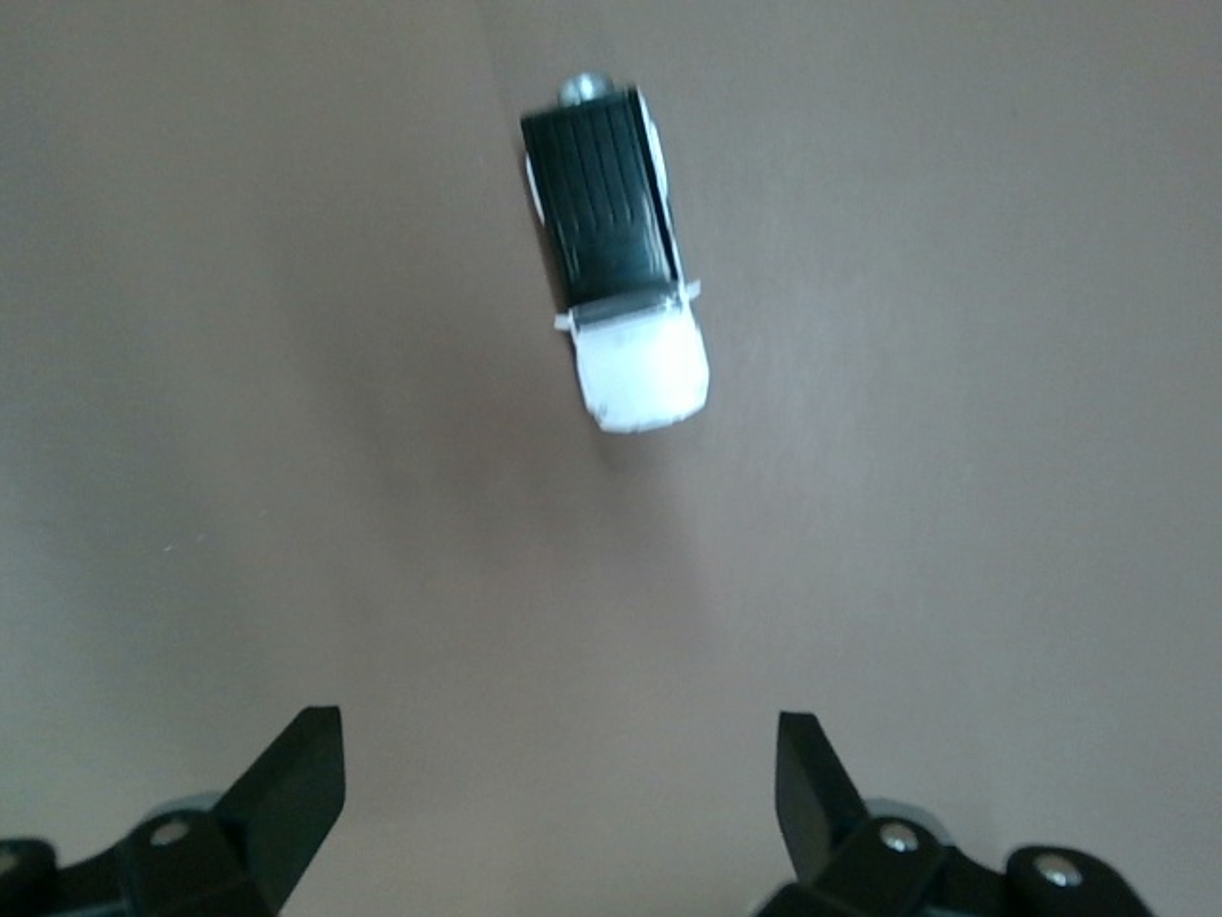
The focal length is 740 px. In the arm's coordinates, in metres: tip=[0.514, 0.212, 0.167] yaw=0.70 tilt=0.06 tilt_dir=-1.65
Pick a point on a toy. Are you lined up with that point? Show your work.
Toy: at (611, 247)
Going straight down, the gripper lands at: (604, 532)
Offset right in the picture ≈ 0.008 m
Offset up in the picture ≈ 0.119 m
Picture right, in the arm's axes = (cos(yaw), sin(yaw)) = (cos(0.70), sin(0.70)) = (0.765, 0.644)
Picture up, in the arm's axes = (-sin(yaw), cos(yaw)) = (-0.644, 0.765)
Move = offset right × picture right + offset up × picture up = 0.008 × (0.765, 0.644) + 0.119 × (-0.644, 0.765) = (-0.071, 0.096) m
Goal = tip + move = (0.514, 0.212) + (-0.071, 0.096) = (0.443, 0.308) m
Length of the move = √((-0.071)² + 0.096²) = 0.119 m
Lined up (within 0.02 m)? 0.119 ≥ 0.02, so no
